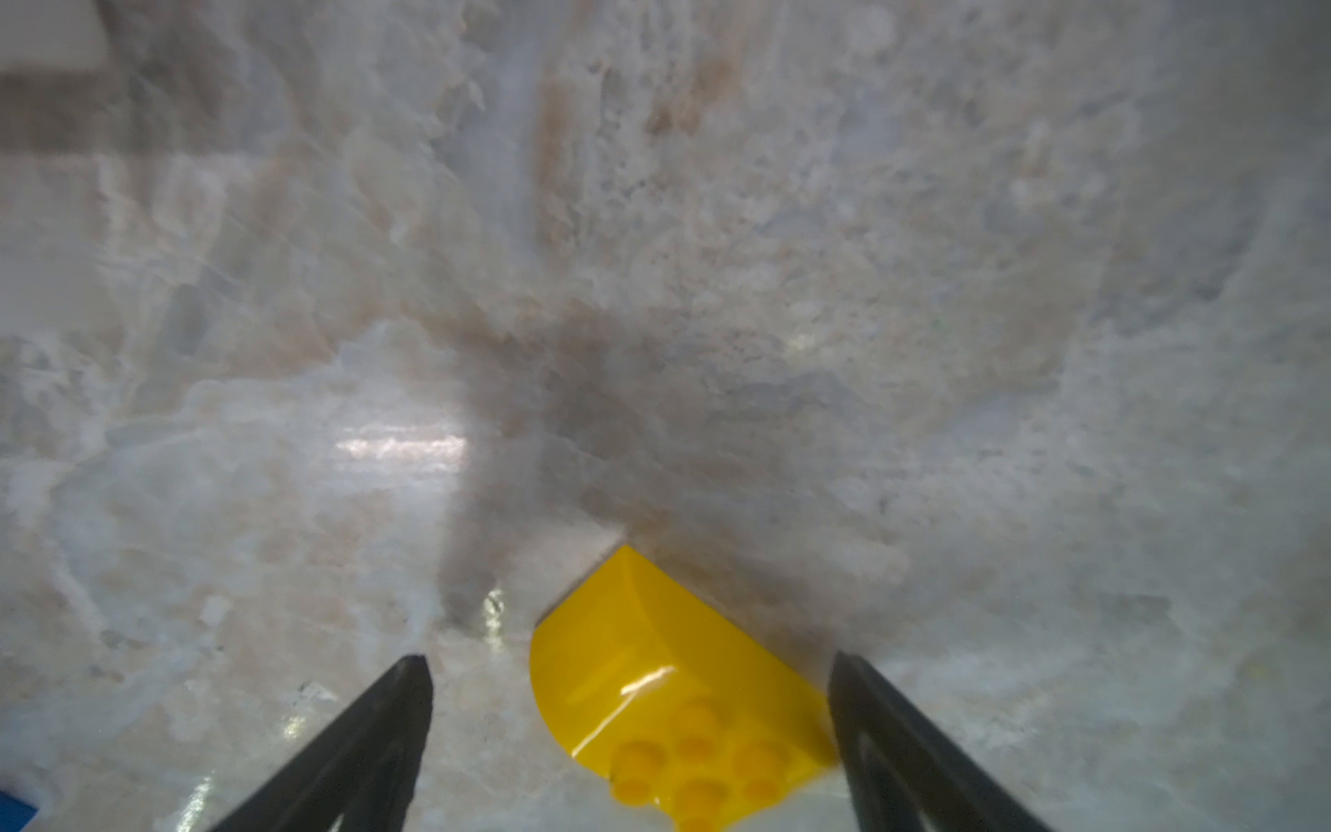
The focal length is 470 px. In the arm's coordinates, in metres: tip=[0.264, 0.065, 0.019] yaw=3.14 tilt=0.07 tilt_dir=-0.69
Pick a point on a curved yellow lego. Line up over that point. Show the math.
Curved yellow lego: pixel (670, 720)
Where the gripper would land: (628, 682)
Gap right in the image ~ 0.008 m
Gap up in the image ~ 0.008 m (measured parallel to the ground, though from here the point appears below the landing spot)
Image right, in the arm's axes = (cos(yaw), sin(yaw)) = (cos(3.14), sin(3.14)) = (-1.000, 0.002)
Image up, in the arm's axes = (-sin(yaw), cos(yaw)) = (-0.002, -1.000)
Move = gap right * image right + gap up * image up = 0.008 * (-1.000, 0.002) + 0.008 * (-0.002, -1.000) = (-0.008, -0.008) m
Goal = tip + move = (0.264, 0.065) + (-0.008, -0.008) = (0.256, 0.057) m
Length of the move = sqrt((-0.008)**2 + (-0.008)**2) = 0.011 m
Lined up already (within 0.02 m)? 0.011 < 0.02, so yes
